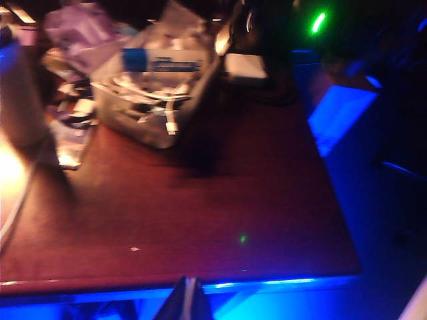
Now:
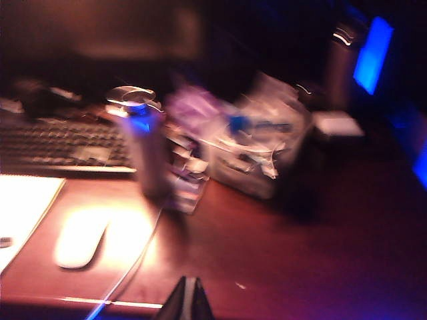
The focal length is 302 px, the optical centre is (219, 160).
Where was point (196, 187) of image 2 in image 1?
[81, 133]
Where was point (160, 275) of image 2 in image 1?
[38, 246]
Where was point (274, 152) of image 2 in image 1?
[173, 99]
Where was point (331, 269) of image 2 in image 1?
[224, 222]
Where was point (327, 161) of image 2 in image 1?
[229, 104]
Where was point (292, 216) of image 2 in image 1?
[191, 168]
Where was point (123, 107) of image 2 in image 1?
out of view
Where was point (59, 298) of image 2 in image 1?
out of view
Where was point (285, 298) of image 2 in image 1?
[178, 256]
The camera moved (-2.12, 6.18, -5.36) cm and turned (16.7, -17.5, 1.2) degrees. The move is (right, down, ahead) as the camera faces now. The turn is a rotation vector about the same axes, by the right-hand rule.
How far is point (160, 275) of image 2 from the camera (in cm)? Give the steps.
In image 1: (38, 246)
Lens distortion: small
Without the rotation = (38, 246) rotated by (-16.7, 17.5, -1.2) degrees = (135, 337)
Parallax in y = 337 - 275 = 62 px
Pixels from centre = 337 - 160 = 177 px
Depth = (focal length · move down - pixels from centre · move ahead) / parallax = (302 · 6.18 - 177 · (-5.36)) / 62 = (1866.36 - (-948.72)) / 62 = 2815.08 / 62 = 45.4 cm
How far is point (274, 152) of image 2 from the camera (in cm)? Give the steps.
In image 1: (173, 99)
Lens distortion: small
Without the rotation = (173, 99) rotated by (-16.7, 17.5, -1.2) degrees = (266, 189)
Parallax in y = 189 - 152 = 37 px
Pixels from centre = 189 - 160 = 29 px
Depth = (focal length · move down - pixels from centre · move ahead) / parallax = (302 · 6.18 - 29 · (-5.36)) / 37 = (1866.36 - (-155.44)) / 37 = 2021.8 / 37 = 54.6 cm
